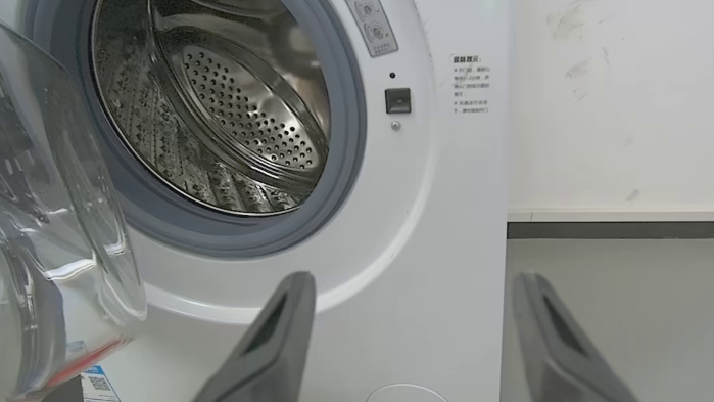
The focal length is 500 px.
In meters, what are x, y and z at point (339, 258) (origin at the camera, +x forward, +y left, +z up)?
(0.547, 0.019, -0.062)

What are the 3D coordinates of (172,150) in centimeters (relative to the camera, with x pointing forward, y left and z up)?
(84.1, 29.2, 7.7)

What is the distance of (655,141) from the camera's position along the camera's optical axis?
982mm

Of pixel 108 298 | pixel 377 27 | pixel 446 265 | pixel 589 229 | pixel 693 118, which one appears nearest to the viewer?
pixel 108 298

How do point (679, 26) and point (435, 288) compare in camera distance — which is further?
point (679, 26)

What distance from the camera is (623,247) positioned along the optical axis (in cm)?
105.8

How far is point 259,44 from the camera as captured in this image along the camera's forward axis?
0.86m

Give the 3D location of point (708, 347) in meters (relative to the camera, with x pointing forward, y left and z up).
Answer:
(0.762, -0.583, -0.240)

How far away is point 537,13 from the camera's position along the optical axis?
0.94 metres

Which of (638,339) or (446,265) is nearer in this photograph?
(446,265)

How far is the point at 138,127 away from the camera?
799 millimetres

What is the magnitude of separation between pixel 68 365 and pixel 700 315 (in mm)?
953

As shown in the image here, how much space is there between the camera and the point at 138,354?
66.1 cm

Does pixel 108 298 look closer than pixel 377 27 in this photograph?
Yes

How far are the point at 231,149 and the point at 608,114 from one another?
72.6 cm

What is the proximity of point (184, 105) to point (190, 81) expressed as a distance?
0.04 meters

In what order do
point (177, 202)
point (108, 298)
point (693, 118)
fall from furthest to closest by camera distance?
point (693, 118) → point (177, 202) → point (108, 298)

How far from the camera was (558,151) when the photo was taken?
3.391ft

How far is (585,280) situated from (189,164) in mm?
770

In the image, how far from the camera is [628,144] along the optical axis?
994 millimetres

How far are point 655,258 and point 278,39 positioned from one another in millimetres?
853

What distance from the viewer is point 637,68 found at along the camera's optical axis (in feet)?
3.07

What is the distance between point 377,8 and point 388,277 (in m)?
0.25
